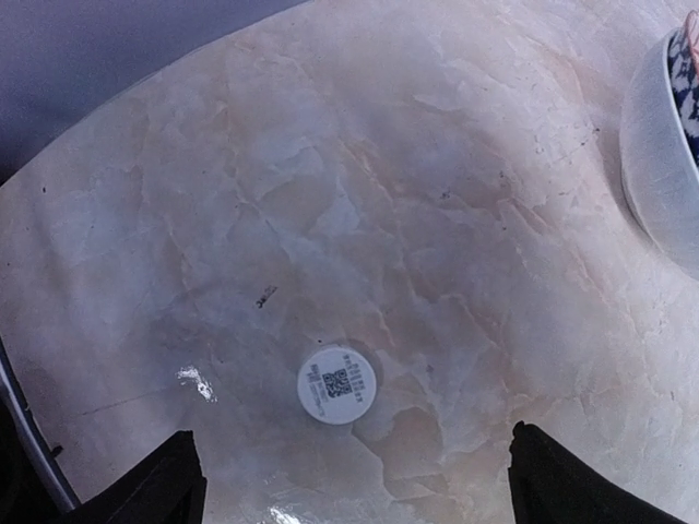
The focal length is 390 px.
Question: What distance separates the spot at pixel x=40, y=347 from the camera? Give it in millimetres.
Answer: 119 millimeters from the camera.

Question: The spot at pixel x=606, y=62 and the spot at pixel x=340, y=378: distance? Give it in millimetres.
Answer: roughly 217 millimeters

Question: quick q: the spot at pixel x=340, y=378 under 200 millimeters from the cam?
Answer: yes

